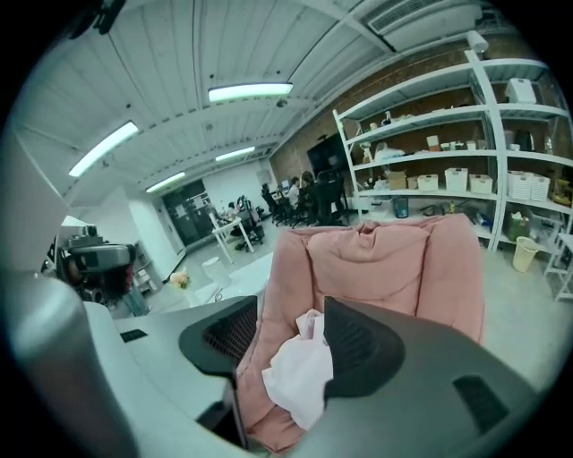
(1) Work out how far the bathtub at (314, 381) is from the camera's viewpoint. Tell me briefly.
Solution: I'd need a view that shows the bathtub, and this one doesn't.
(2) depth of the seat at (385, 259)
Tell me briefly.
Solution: From the viewpoint of this photo, the seat at (385, 259) is 0.33 m away.
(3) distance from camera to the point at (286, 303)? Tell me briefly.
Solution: Seen from the camera, the point at (286, 303) lies at a depth of 0.44 m.
